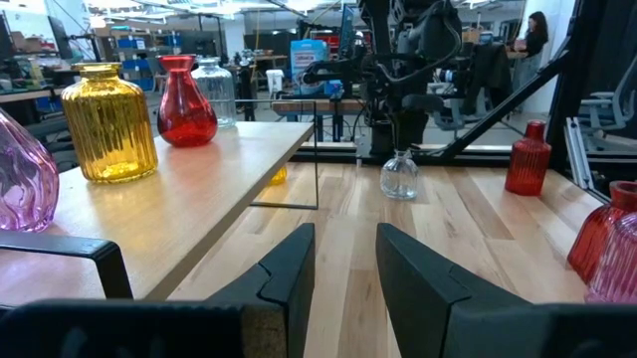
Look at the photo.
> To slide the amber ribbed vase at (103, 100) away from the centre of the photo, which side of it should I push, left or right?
Right.
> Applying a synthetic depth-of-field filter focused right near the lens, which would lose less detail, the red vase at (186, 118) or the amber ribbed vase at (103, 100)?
The amber ribbed vase.
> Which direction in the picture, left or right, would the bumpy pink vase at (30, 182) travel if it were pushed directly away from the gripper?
Left.
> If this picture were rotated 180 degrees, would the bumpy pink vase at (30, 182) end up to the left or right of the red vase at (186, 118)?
Right.
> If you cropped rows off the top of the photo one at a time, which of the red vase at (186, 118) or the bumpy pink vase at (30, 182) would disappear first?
The red vase.
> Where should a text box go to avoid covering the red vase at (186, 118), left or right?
Right.
